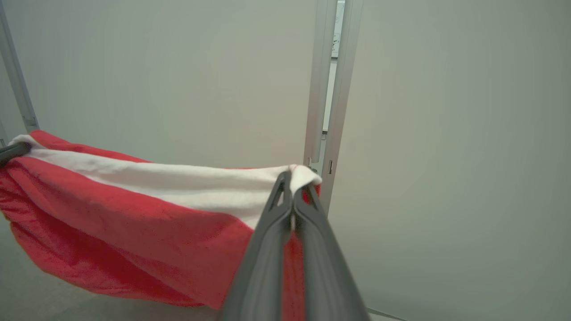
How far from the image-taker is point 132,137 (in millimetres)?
623

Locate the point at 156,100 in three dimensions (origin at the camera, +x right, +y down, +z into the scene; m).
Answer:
(-0.333, -0.155, 0.565)

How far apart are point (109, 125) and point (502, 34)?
0.930m

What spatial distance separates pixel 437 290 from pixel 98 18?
1093 millimetres

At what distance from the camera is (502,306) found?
49.9cm

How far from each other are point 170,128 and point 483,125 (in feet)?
2.313

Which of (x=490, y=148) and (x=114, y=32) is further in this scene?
(x=114, y=32)

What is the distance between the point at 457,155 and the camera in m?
0.434

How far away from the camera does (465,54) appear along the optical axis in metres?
0.379

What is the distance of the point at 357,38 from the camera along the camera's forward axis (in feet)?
1.376

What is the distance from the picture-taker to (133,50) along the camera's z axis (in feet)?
1.755

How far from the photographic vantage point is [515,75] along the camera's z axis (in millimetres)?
366

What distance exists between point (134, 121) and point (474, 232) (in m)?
0.885

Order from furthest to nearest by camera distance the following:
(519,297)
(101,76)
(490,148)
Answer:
(101,76) → (519,297) → (490,148)

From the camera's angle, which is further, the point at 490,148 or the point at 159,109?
the point at 159,109

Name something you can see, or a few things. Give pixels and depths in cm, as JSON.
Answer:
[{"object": "upright metal post", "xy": [343, 88], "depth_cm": 45.6}]

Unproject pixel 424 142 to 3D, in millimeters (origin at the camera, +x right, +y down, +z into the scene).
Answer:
(283, -35, 445)

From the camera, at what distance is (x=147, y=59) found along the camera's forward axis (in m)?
0.535
